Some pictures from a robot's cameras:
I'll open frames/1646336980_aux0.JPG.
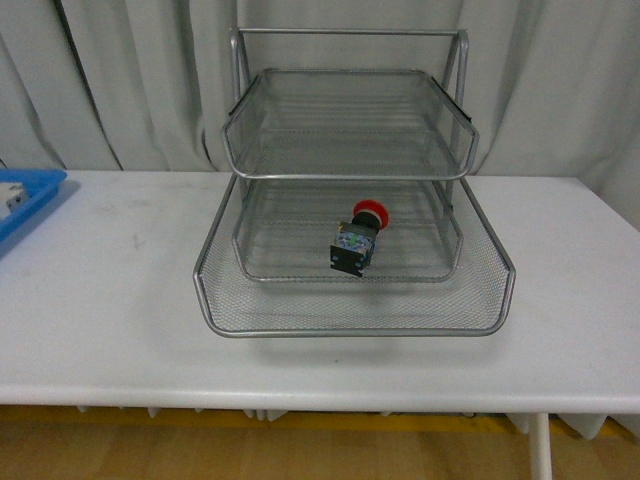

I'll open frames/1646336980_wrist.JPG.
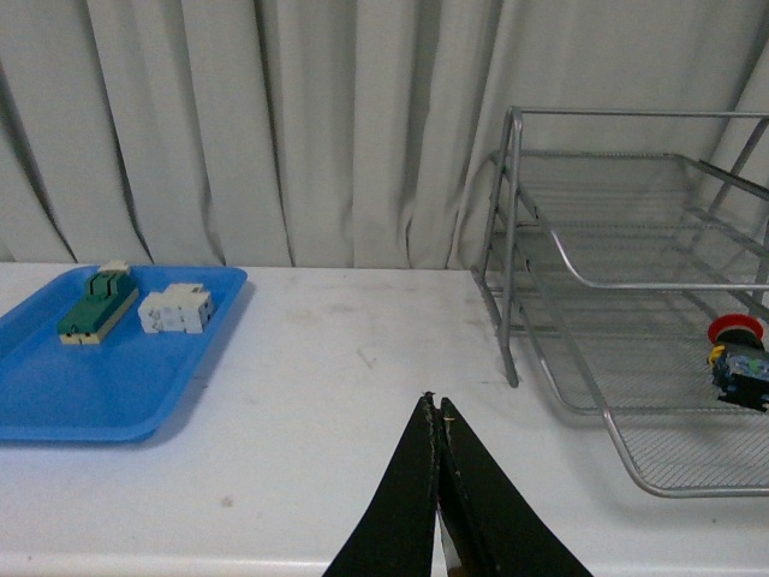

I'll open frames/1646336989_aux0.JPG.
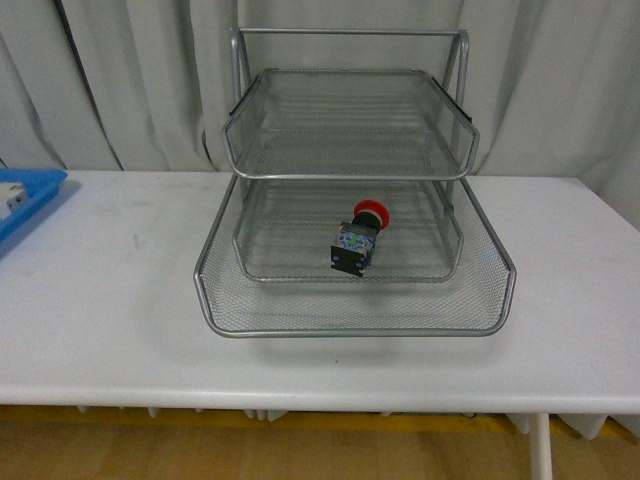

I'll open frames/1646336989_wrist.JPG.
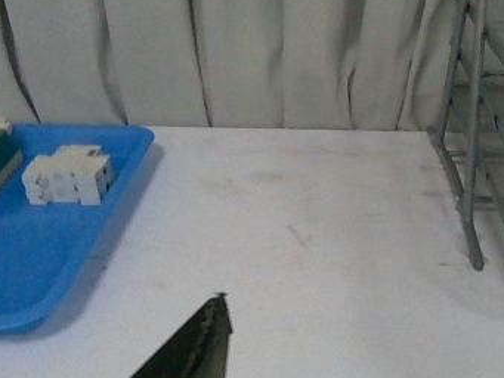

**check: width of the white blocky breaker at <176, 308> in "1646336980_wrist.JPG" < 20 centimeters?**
yes

